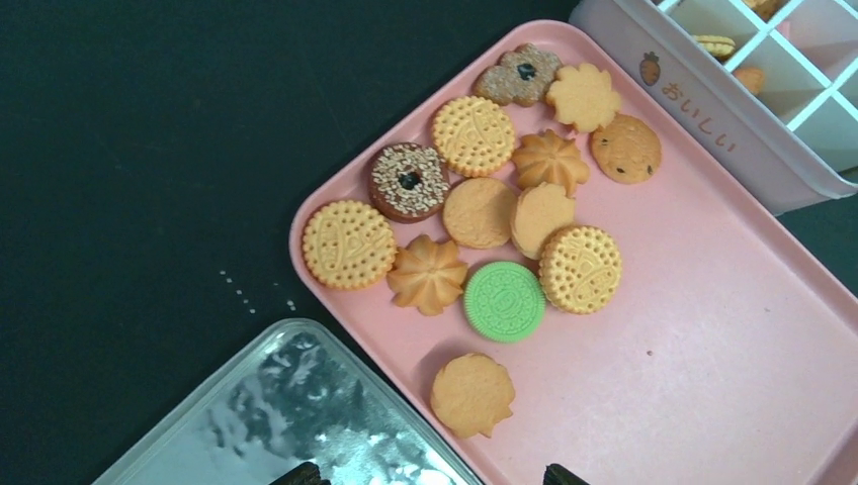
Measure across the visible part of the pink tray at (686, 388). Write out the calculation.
Real size ~ 21.9 cm
Edges: (463, 456), (736, 183)
Size in pixels = sqrt((736 - 463)**2 + (456 - 183)**2) = 386 px
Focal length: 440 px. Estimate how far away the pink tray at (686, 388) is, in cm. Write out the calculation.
Distance = focal length * real size / size in pixels = 440 * 21.9 / 386 = 25.0 cm
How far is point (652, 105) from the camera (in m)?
0.259
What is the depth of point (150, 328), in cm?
22.8
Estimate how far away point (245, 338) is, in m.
0.232
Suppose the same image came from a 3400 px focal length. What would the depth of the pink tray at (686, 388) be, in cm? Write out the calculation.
Distance = focal length * real size / size in pixels = 3400 * 21.9 / 386 = 192.9 cm
